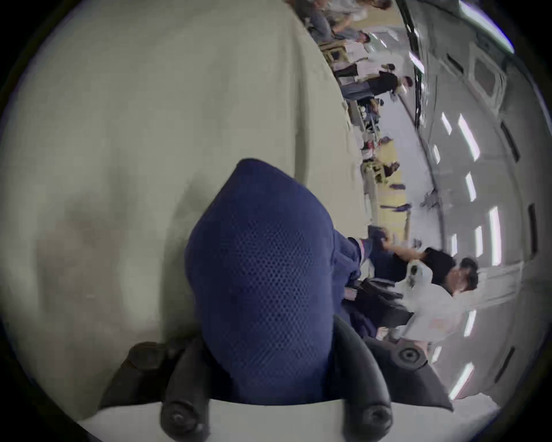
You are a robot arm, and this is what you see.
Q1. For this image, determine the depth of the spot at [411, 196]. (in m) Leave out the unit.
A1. 4.06

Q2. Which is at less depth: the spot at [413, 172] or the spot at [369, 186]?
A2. spot at [369, 186]

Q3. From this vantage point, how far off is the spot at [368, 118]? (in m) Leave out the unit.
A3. 3.39

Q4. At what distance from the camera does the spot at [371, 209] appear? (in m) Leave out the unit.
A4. 2.50

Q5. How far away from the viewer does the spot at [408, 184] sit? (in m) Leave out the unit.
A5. 4.15

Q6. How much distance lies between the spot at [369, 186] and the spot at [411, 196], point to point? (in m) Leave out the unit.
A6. 2.99

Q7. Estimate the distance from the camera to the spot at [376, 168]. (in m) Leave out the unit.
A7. 3.25

